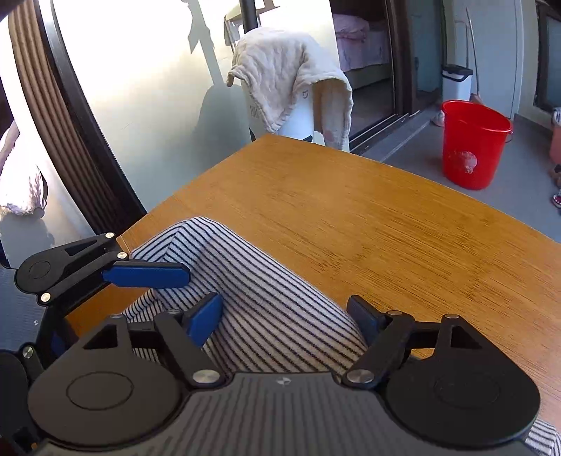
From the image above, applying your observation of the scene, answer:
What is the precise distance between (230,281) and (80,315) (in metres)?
0.206

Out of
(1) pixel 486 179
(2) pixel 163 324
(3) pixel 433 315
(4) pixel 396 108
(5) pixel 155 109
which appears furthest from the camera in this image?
(4) pixel 396 108

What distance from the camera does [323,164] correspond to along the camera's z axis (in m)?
0.297

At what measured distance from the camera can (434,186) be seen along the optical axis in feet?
0.771

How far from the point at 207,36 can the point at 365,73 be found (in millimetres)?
1807

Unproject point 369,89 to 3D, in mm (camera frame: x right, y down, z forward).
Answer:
(710, -1237, 1837)

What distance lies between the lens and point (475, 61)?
1237mm

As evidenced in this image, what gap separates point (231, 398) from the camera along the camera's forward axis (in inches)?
1.91

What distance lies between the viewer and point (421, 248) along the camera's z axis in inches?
7.52

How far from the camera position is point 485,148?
0.748 metres

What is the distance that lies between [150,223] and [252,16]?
1.294 ft

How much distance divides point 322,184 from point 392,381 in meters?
0.238

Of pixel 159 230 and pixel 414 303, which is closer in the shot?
pixel 414 303

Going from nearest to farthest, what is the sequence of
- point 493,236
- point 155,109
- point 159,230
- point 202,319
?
point 202,319 < point 493,236 < point 159,230 < point 155,109

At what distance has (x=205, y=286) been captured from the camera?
15.7 cm

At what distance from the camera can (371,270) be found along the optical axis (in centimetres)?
18.8

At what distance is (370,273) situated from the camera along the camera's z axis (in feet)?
0.615

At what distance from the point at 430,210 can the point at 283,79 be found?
0.292 metres

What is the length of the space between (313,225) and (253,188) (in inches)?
3.76

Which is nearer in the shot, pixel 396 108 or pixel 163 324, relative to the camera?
pixel 163 324

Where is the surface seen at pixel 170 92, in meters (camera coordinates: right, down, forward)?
(-0.244, -0.315, 0.465)

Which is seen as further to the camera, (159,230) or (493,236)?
(159,230)

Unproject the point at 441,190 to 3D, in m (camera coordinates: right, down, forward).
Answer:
(0.161, -0.049, 0.229)
